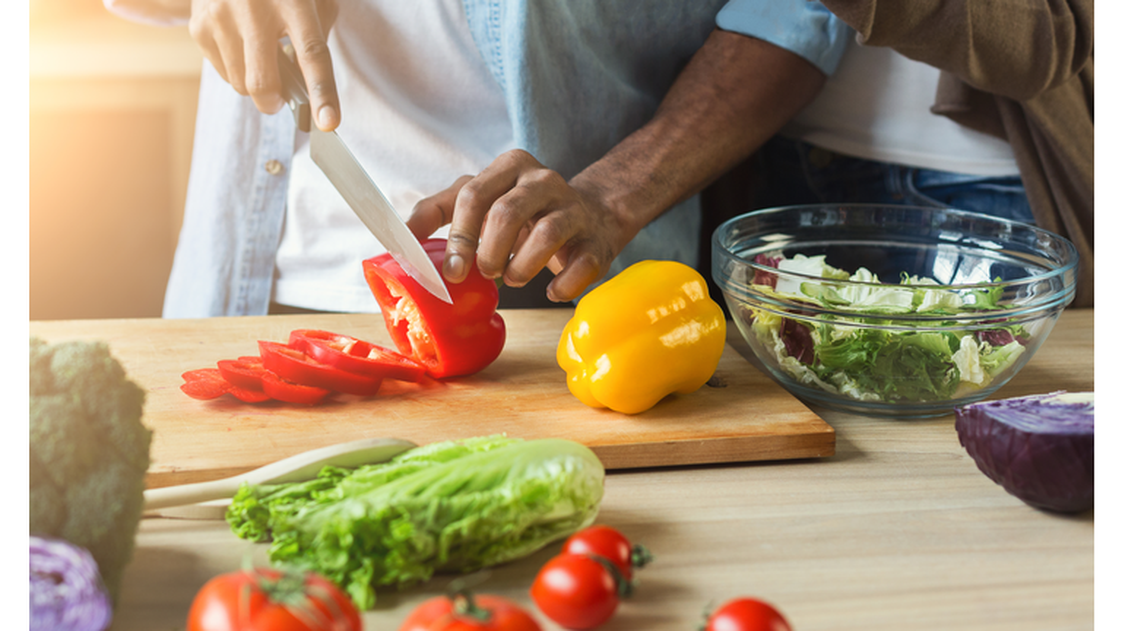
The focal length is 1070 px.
How long does the glass bowl at pixel (891, 301) measure from end to end (m)? No need to be exact. Tell me briefly. -> Around 0.22 m, longest side.
What's the grasp width for the yellow bell pepper at pixel (642, 338) (m)? No need to be exact. Answer in a sentence. -> It measures about 0.08 m.
How long does the romaine lettuce at pixel (430, 513) measure from end to end (m)? No need to be exact. Tell me briefly. -> 0.18 m or so.
Please report the distance between the lens and the yellow bell pepper at pixel (642, 338). (in m) No need to be exact. Tell me briefly. -> Depth: 0.69 m.
